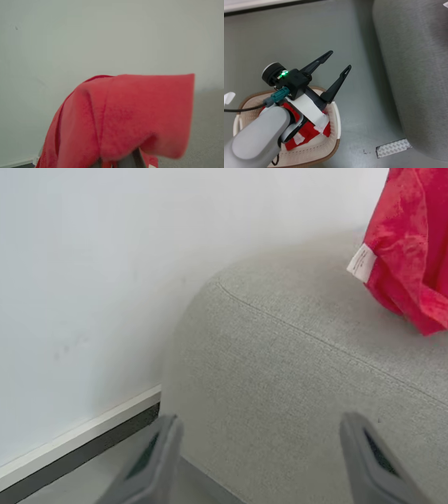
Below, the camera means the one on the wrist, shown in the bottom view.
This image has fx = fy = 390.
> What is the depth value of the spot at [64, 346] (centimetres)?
Looks like 48.7cm.
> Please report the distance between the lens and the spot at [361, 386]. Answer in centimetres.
33.7cm from the camera.
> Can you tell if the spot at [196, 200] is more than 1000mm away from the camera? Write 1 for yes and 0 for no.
0
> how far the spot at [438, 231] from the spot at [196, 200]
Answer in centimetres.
It's about 33.7cm.
